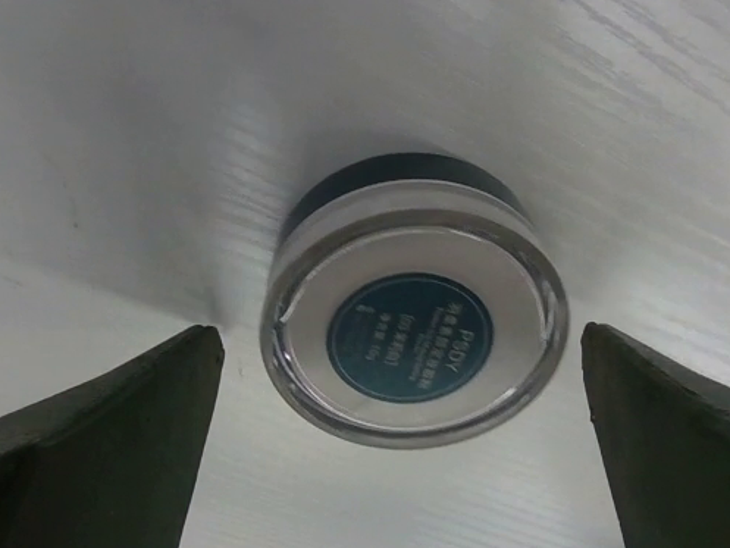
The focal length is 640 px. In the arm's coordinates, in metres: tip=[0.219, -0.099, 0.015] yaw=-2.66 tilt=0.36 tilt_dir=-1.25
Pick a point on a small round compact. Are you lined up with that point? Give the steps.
Small round compact: at (413, 325)
Spot straight below the gripper: (396, 336)
Gap right in the picture: about 0.003 m
Gap up in the picture: about 0.012 m
Picture right, in the arm's axes = (cos(yaw), sin(yaw)) = (cos(-2.66), sin(-2.66)) = (-0.886, -0.463)
Picture up, in the arm's axes = (-sin(yaw), cos(yaw)) = (0.463, -0.886)
Move = gap right * picture right + gap up * picture up = 0.003 * (-0.886, -0.463) + 0.012 * (0.463, -0.886) = (0.003, -0.012) m
Target = tip + move = (0.219, -0.099) + (0.003, -0.012) = (0.222, -0.111) m
Length of the move = sqrt(0.003^2 + (-0.012)^2) = 0.012 m
Lined up (within 0.02 m)? 0.012 < 0.02, so yes
